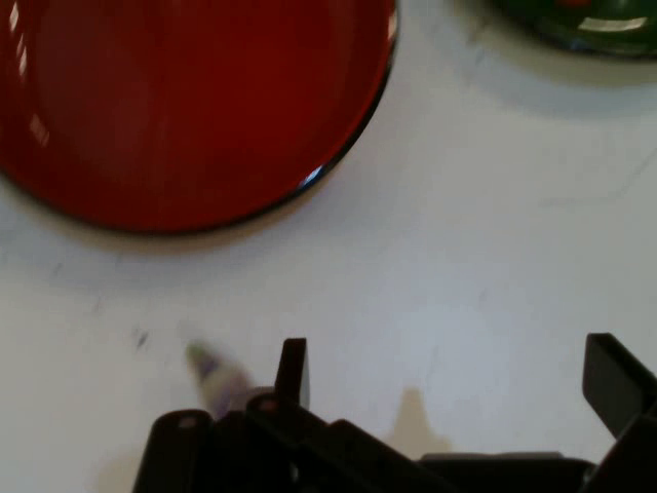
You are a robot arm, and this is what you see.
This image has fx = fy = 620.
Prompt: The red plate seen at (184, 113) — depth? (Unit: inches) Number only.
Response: 14.0

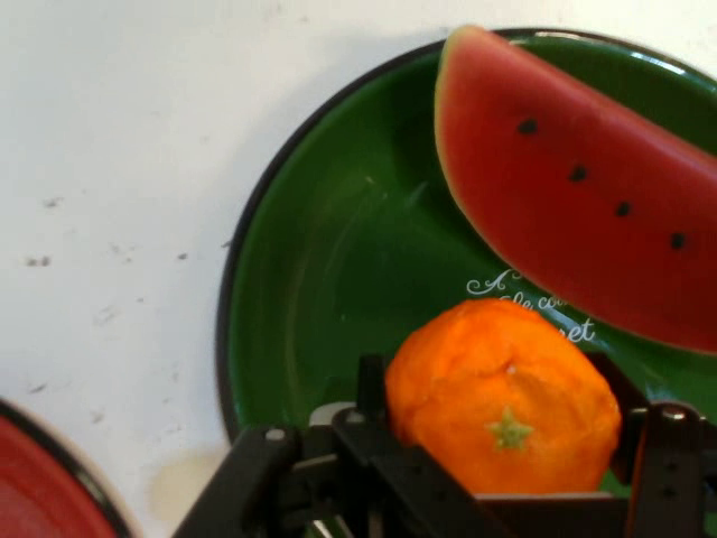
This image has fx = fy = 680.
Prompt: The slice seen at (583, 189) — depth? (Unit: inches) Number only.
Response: 8.4

